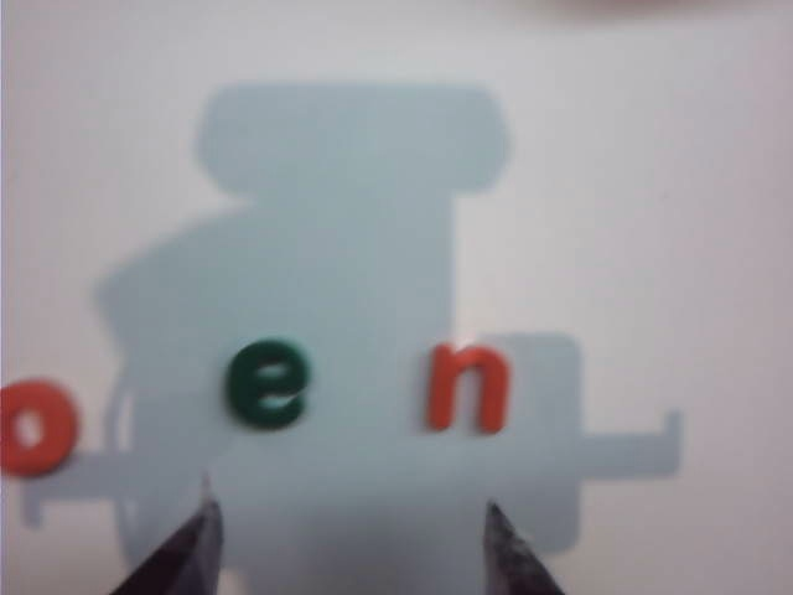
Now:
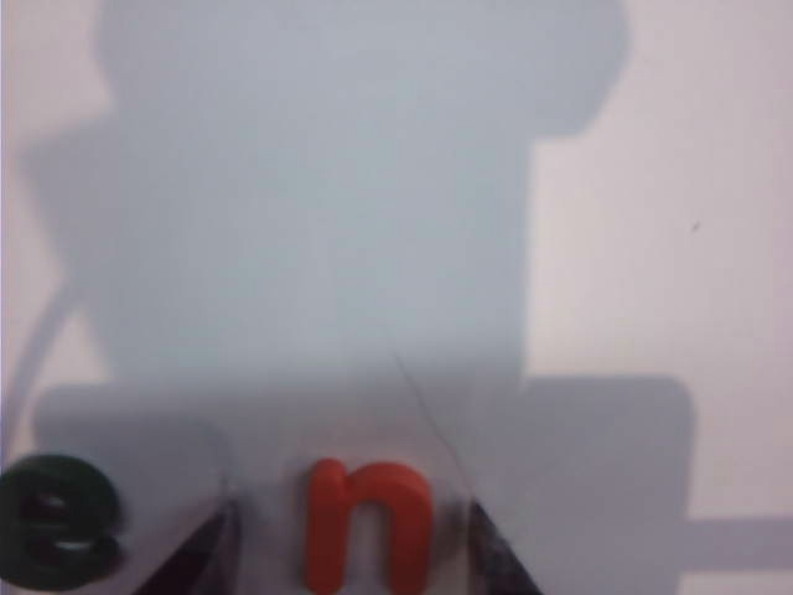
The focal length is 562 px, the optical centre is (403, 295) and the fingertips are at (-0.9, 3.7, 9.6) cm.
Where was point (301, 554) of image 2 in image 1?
[423, 408]
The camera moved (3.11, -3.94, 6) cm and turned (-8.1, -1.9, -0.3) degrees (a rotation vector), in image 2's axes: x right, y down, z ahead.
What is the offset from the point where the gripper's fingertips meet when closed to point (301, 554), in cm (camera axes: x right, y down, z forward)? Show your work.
In image 1: (423, 408)
Lens distortion: small
Without the rotation = (423, 408) rotated by (8.1, 1.9, 0.3) degrees = (441, 327)
Shift in y = 327 − 554 = -227 px
Pixels from centre = 327 − 295 = 32 px
Depth = (focal length × move down − pixels from centre × move ahead) / shift = (562 × (-3.94) − 32 × 6) / (-227) = (-2214.28 − 192) / (-227) = -2406.28 / (-227) = 10.6 cm
Right of the camera = (x − centre x) × depth / focal length = (301 − 403) × 10.6 / 562 = -1.9 cm
Down from the camera = (y − centre y) × depth / focal length = (554 − 295) × 10.6 / 562 = 4.9 cm
Offset = (right, down, depth) − fingertips = (-1.9, 4.9, 10.6) − (-0.9, 3.7, 9.6) = (-1.0, 1.2, 1.0) cm
Between the fingers? maybe
